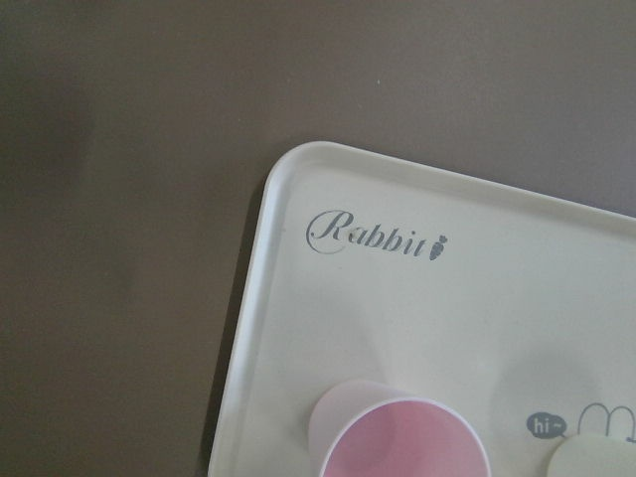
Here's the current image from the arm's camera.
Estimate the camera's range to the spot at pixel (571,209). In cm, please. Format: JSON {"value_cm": 30.1}
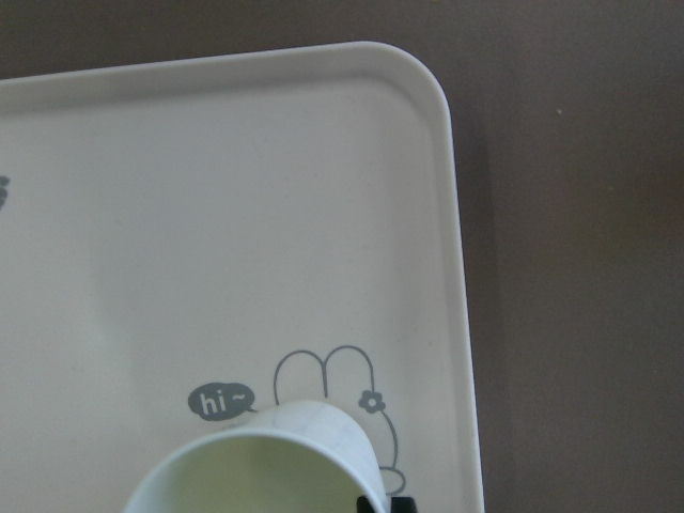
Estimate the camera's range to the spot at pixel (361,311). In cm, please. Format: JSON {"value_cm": 20.7}
